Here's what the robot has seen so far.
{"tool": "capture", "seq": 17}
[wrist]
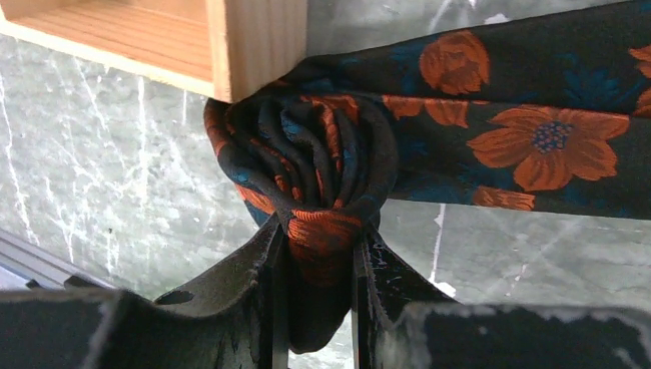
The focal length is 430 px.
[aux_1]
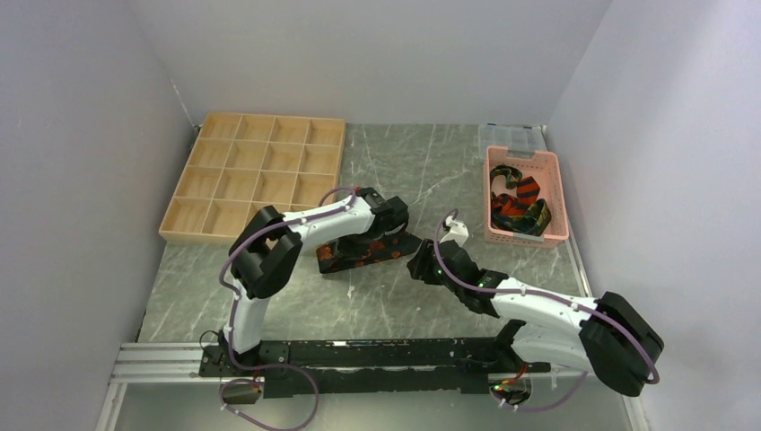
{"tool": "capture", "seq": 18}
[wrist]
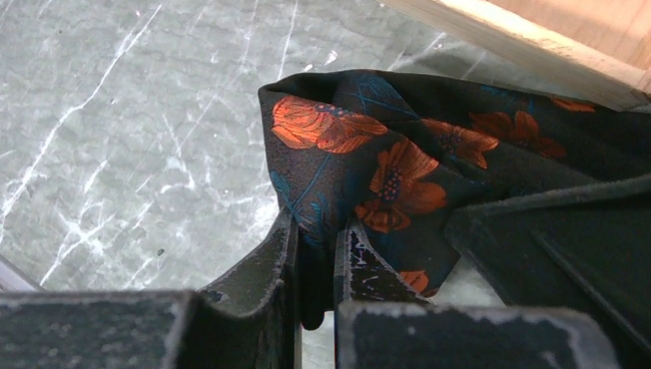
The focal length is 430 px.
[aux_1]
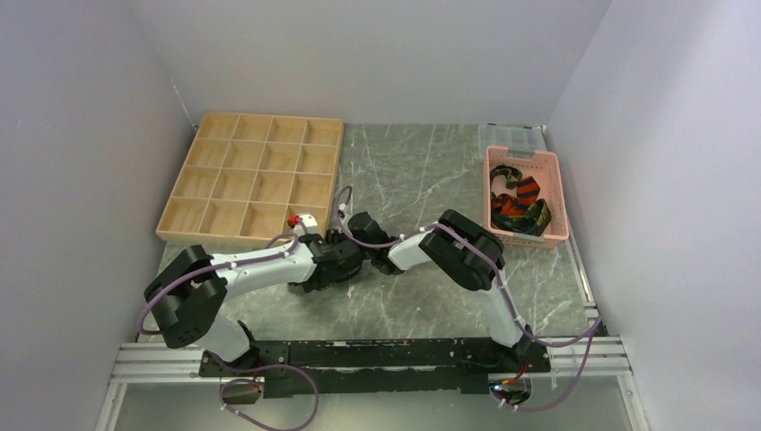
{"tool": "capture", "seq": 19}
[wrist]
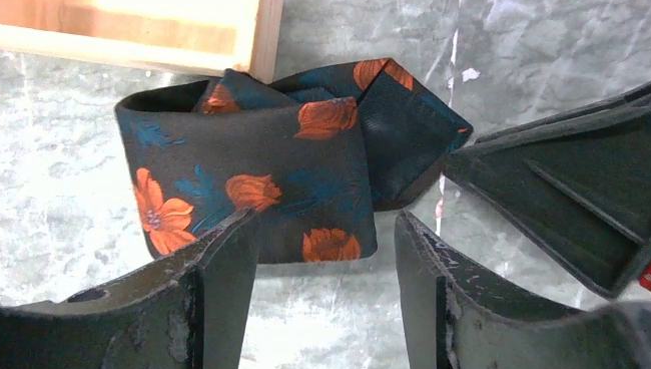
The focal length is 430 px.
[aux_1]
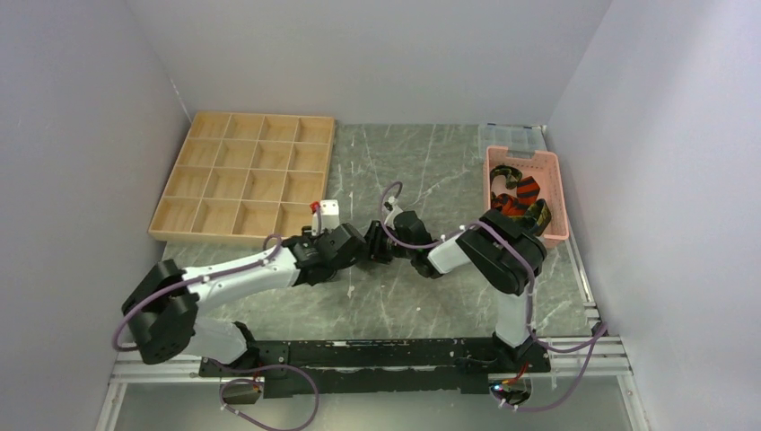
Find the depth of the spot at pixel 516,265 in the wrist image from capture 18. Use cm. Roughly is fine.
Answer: 14
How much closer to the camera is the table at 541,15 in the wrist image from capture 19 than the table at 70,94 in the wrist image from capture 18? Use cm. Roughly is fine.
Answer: 7
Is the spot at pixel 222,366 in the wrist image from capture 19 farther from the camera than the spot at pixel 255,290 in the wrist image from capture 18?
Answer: Yes.
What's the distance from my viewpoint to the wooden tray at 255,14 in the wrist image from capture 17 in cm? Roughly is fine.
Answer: 14
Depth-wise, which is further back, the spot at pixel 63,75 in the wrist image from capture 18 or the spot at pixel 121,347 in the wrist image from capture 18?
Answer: spot at pixel 63,75 in the wrist image from capture 18
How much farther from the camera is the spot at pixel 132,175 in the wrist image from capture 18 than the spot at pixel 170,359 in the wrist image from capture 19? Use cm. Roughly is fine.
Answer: 18
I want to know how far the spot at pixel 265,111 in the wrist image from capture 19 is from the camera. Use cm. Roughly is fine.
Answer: 16
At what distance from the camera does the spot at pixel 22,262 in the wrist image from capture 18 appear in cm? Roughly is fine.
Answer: 30
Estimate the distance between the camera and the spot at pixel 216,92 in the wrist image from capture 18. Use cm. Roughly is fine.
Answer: 23
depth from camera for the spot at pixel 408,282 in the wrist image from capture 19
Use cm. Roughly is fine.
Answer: 12
